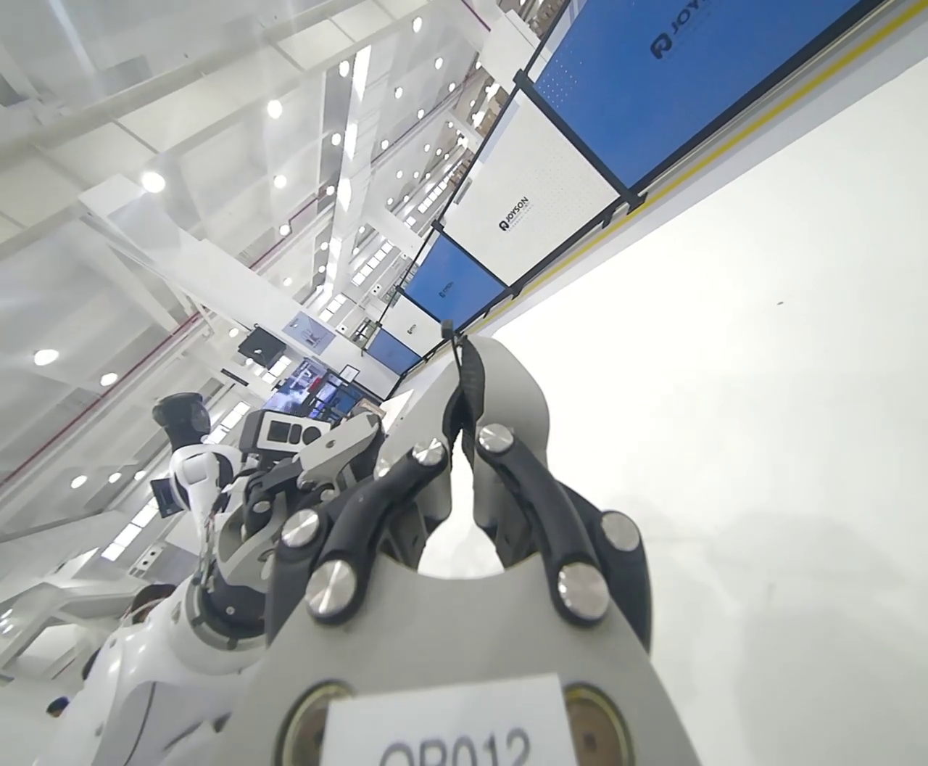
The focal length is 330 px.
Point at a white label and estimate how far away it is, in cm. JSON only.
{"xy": [501, 722], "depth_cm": 4.5}
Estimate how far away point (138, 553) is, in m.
5.685
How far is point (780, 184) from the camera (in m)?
0.291
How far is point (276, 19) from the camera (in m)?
4.385
